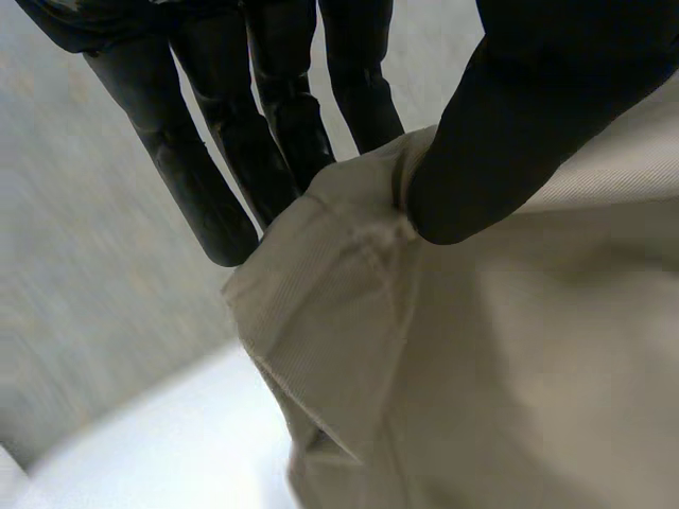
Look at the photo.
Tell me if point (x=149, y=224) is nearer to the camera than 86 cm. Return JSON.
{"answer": true}
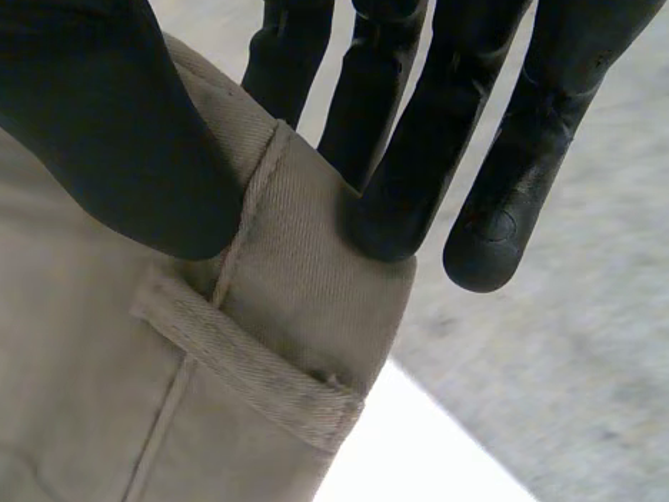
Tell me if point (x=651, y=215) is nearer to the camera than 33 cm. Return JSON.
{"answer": false}
